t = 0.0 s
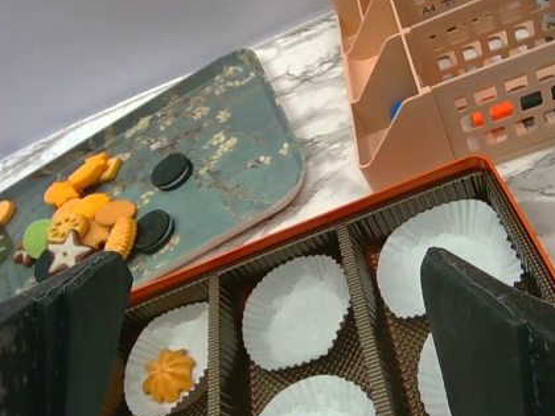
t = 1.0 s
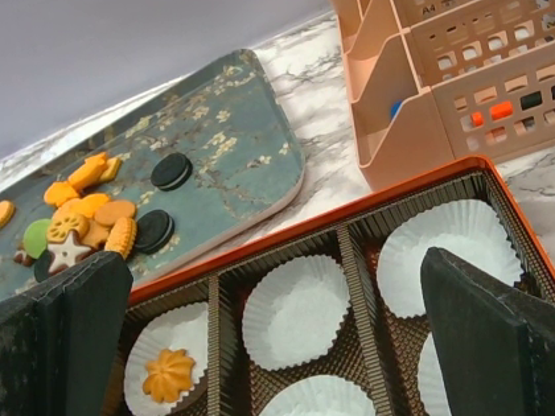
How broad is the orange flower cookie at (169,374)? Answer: 3.5 cm
